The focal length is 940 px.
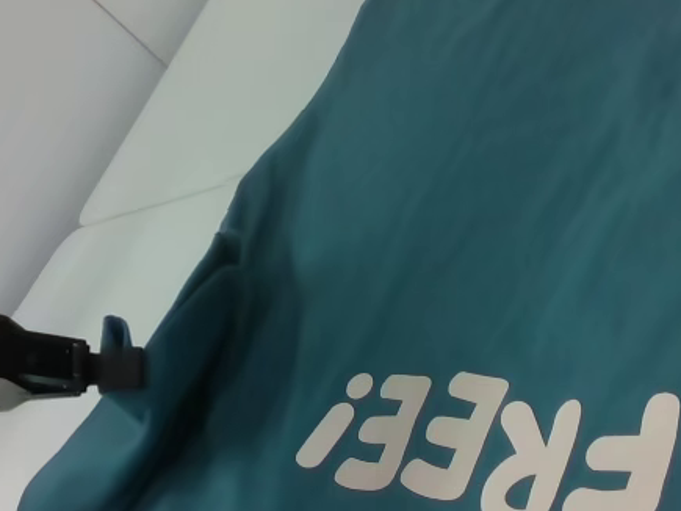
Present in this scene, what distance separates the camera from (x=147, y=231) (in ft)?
2.471

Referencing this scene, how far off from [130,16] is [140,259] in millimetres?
392

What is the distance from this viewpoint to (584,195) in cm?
40.2

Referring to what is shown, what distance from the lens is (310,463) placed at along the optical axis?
1.363 feet

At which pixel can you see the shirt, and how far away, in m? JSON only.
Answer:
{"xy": [576, 146], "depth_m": 0.426}

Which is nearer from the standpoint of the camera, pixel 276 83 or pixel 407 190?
pixel 407 190

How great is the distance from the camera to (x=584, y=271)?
1.223 feet

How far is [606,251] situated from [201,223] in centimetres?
37.3

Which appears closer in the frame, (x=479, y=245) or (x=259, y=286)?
(x=479, y=245)

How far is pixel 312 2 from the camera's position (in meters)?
0.810

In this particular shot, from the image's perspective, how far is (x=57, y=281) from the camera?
833 millimetres

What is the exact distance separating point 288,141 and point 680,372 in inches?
14.55

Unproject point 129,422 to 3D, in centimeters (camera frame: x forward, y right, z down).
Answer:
(51.0, -11.4, 9.0)

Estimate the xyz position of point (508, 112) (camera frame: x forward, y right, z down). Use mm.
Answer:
(484, 85, -72)

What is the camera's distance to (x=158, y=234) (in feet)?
2.399

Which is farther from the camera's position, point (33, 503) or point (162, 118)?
point (162, 118)

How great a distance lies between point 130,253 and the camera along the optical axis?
2.458ft

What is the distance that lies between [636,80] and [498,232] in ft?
0.293
